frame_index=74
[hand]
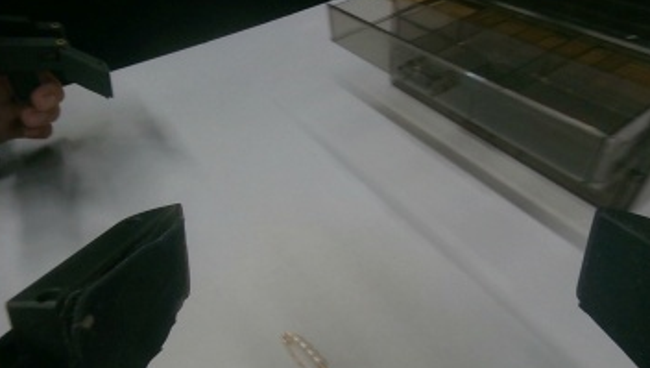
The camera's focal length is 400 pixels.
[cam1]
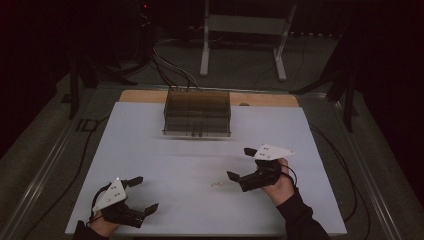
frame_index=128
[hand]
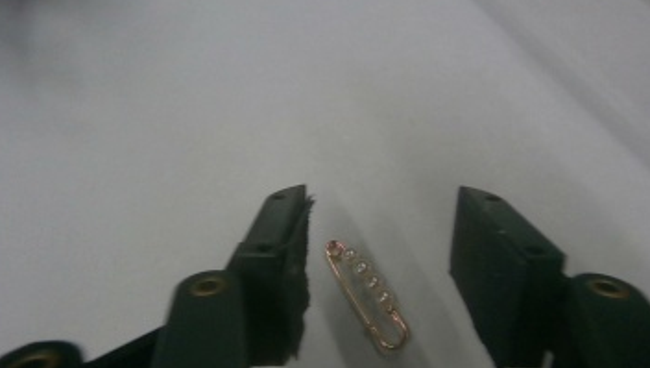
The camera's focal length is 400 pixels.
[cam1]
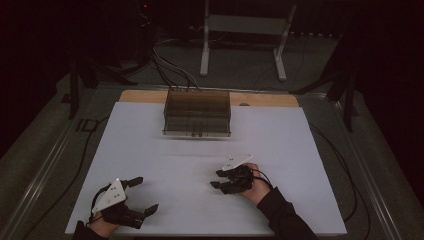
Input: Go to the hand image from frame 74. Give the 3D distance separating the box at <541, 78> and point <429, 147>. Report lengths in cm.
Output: approximately 10.0 cm
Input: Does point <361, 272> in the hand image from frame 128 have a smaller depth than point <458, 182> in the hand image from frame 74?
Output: yes
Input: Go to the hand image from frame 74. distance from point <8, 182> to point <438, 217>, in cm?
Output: approximately 35.7 cm
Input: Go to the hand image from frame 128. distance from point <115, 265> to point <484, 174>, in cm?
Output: approximately 13.1 cm
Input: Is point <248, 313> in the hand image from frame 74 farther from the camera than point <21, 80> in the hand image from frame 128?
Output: yes
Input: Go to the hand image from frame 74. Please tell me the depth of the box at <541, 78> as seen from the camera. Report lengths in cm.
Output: approximately 25.1 cm
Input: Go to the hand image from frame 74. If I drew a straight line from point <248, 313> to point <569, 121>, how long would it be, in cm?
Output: approximately 19.7 cm
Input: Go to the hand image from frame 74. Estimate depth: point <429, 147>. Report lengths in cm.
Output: approximately 32.9 cm
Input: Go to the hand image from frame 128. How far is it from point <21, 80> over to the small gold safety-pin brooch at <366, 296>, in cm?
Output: approximately 18.3 cm
